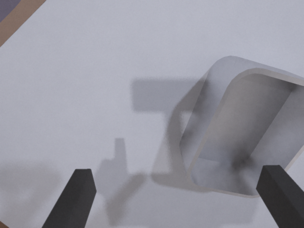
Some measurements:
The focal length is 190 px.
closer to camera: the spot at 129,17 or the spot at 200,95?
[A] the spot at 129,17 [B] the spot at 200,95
A
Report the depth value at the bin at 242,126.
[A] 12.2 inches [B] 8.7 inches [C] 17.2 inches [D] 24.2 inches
B
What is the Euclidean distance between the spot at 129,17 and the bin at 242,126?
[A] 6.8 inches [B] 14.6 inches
A
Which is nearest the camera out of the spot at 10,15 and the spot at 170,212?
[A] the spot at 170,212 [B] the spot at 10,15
B
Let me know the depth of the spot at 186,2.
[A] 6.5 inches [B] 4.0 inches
A
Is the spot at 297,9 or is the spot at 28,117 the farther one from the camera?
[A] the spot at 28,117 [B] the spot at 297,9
A
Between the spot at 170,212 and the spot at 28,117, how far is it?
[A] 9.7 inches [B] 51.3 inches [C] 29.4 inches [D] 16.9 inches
A
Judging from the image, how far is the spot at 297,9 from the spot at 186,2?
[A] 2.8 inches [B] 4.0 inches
B
